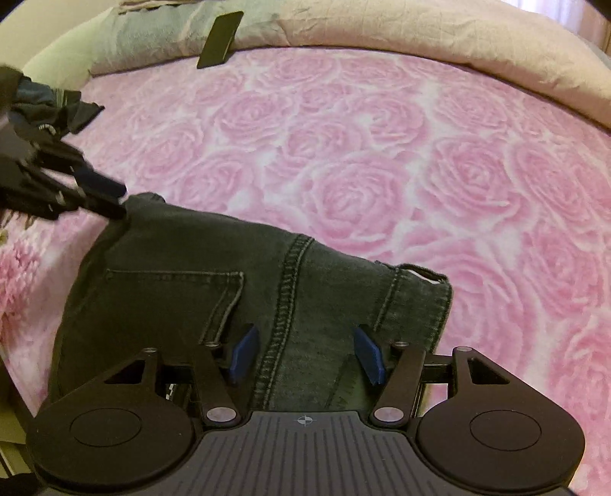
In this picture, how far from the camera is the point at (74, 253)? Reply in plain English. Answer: I'd estimate 10.7 inches.
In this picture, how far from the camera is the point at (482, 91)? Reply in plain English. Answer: I'd estimate 12.5 inches.
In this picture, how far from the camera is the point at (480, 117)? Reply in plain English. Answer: I'd estimate 11.4 inches.
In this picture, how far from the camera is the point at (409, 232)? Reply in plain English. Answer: I'd estimate 9.1 inches.
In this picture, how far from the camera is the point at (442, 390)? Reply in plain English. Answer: I'd estimate 5.9 inches.
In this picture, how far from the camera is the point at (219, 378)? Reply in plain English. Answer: I'd estimate 2.9 inches.
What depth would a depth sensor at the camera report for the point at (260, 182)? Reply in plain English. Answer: The depth is 11.2 inches.
